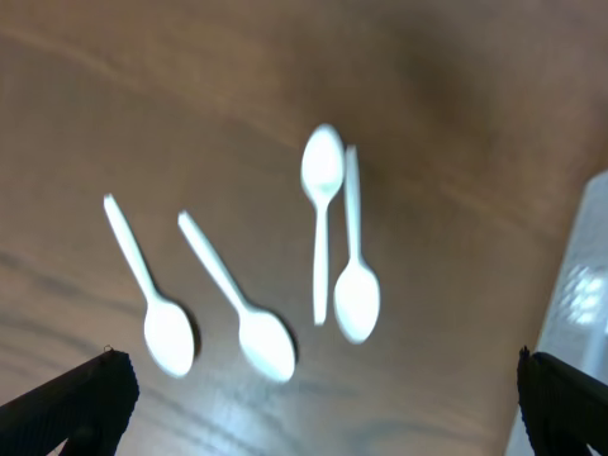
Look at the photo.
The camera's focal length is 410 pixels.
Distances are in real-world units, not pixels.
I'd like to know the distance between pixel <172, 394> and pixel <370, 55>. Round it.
It comes to 14 in.

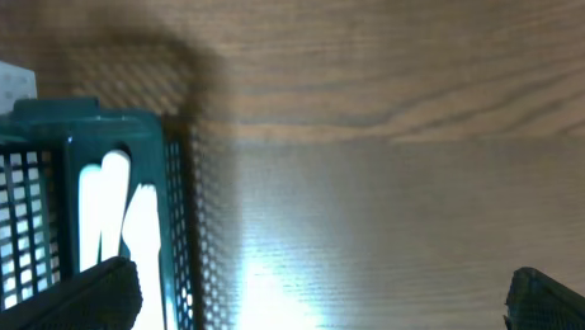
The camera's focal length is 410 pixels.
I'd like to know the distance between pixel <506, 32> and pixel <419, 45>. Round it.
It comes to 3 in.

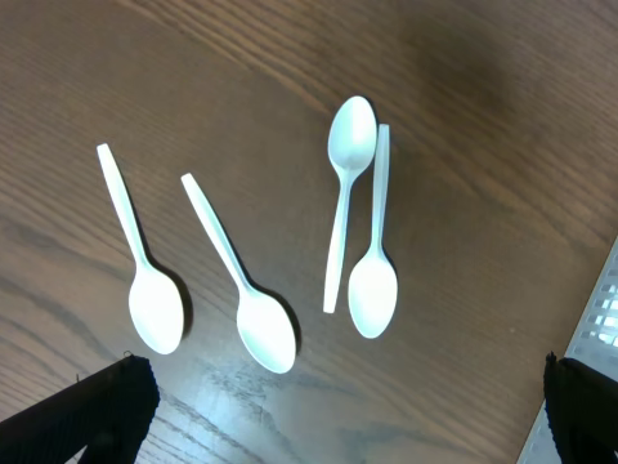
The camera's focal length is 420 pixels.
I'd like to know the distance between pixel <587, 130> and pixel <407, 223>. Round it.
It comes to 7 in.

